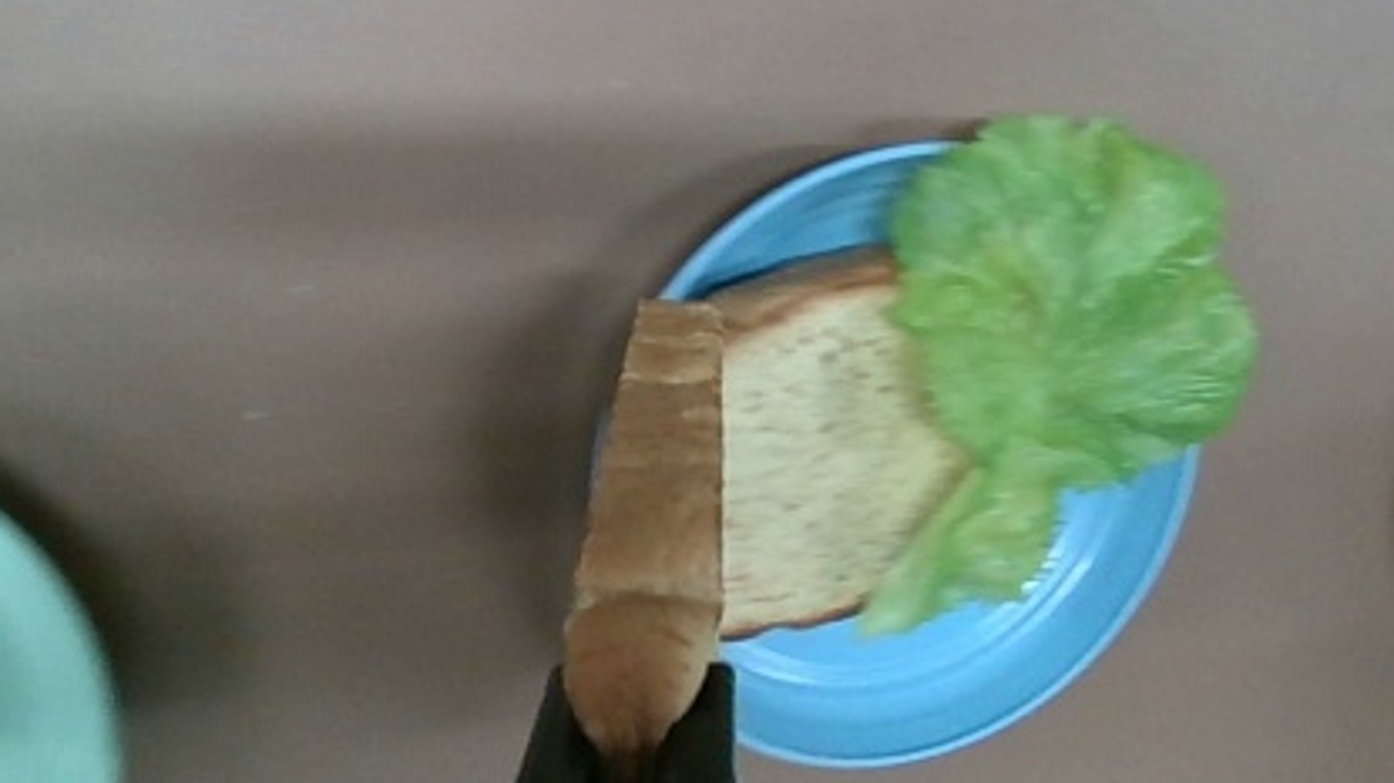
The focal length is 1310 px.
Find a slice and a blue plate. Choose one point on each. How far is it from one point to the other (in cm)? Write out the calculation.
Slice: at (838, 465), depth ≈ 38.0 cm
Blue plate: at (838, 700), depth ≈ 41.6 cm
Offset in the image plane ≈ 8.2 cm
Depth offset = 41.6 − 38.0 = 3.6 cm
Total distance = √(offset in the image plane² + depth offset²) = √(8.2² + 3.6²) = 9.0 cm
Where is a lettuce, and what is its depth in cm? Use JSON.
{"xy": [1079, 324], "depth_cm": 38.6}
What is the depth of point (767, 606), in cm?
38.1
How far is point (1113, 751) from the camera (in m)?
0.478
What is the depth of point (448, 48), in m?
0.352
